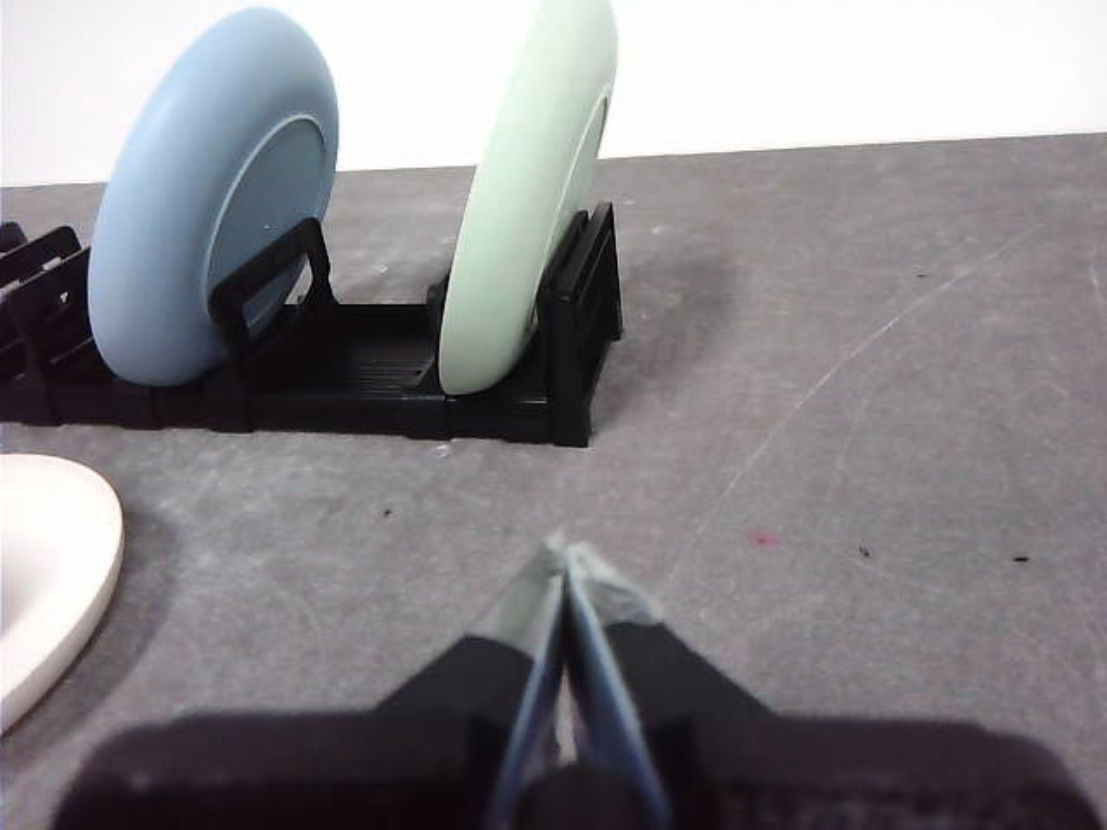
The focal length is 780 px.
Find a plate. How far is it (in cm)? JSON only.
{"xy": [229, 156], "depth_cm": 33.5}
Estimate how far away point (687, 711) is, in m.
0.08
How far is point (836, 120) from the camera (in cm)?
70.7
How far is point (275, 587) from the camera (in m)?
0.31
